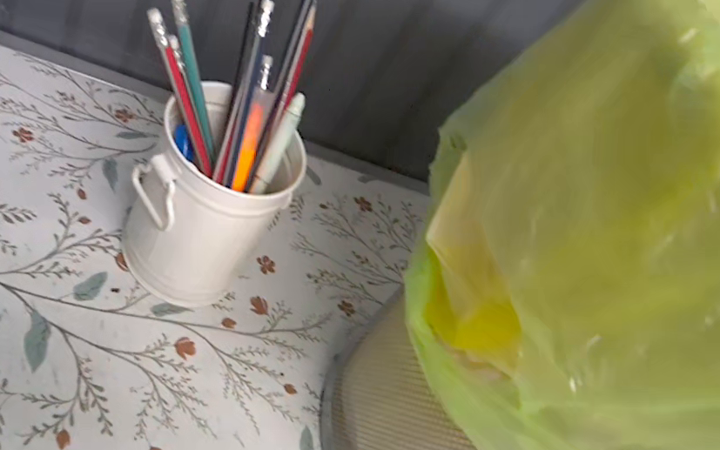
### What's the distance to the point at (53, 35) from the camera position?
About 19.6 inches

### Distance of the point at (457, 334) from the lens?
About 10.6 inches

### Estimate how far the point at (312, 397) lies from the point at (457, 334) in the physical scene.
About 7.0 inches

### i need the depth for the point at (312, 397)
About 16.3 inches

